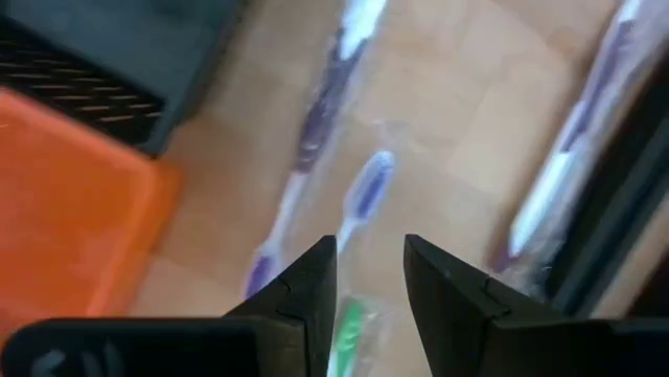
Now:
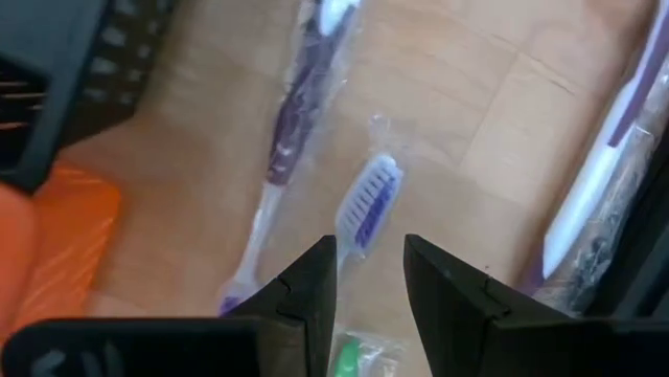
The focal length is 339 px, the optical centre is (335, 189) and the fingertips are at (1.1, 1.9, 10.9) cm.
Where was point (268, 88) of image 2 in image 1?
[299, 98]
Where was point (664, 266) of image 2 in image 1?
[602, 247]
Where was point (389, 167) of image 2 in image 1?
[387, 160]
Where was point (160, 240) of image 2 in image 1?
[208, 213]
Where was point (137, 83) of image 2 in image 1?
[201, 92]
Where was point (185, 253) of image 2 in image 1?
[227, 225]
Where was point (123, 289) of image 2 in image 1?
[177, 253]
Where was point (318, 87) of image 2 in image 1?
[338, 98]
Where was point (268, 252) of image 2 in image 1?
[292, 225]
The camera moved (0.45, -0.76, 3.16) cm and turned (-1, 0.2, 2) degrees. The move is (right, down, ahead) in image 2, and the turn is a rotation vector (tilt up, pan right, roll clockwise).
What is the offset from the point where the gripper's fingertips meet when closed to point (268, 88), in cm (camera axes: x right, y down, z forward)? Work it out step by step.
Match in image 1: (299, 98)
Lens distortion: small
With the camera's turn undone = (299, 98) rotated by (1, -0.2, -2) degrees = (294, 93)
Disparity in x = 294 - 268 = 26 px
Pixels from centre = 294 - 335 = -41 px
Depth = (focal length × move right - pixels from centre × move ahead) / disparity = (339 × 0.45 - (-41) × 3.16) / 26 = (152.55 - (-129.56)) / 26 = 282.11 / 26 = 10.9 cm
Right of the camera = (x - centre x) × depth / focal length = (268 - 335) × 10.9 / 339 = -2.2 cm
Down from the camera = (y - centre y) × depth / focal length = (88 - 189) × 10.9 / 339 = -3.2 cm
From the fingertips = (right, down, depth) - fingertips = (-2.2, -3.2, 10.9) - (1.1, 1.9, 10.9) = (-3.3, -5.1, 0.0) cm
Between the fingers? no
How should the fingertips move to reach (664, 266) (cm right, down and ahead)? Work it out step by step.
Match in image 1: (602, 247)
Lens distortion: small
With the camera's turn undone = (602, 247) rotated by (1, -0.2, -2) degrees = (601, 232)
Disparity in x = 601 - 664 = -63 px
Pixels from centre = 601 - 335 = 266 px
Depth = (focal length × move right - pixels from centre × move ahead) / disparity = (339 × 0.45 - 266 × 3.16) / (-63) = (152.55 - 840.56) / (-63) = -688.01 / (-63) = 10.9 cm
Right of the camera = (x - centre x) × depth / focal length = (664 - 335) × 10.9 / 339 = 10.6 cm
Down from the camera = (y - centre y) × depth / focal length = (266 - 189) × 10.9 / 339 = 2.5 cm
From the fingertips = (right, down, depth) - fingertips = (10.6, 2.5, 10.9) - (1.1, 1.9, 10.9) = (9.5, 0.6, 0.0) cm
Between the fingers? no
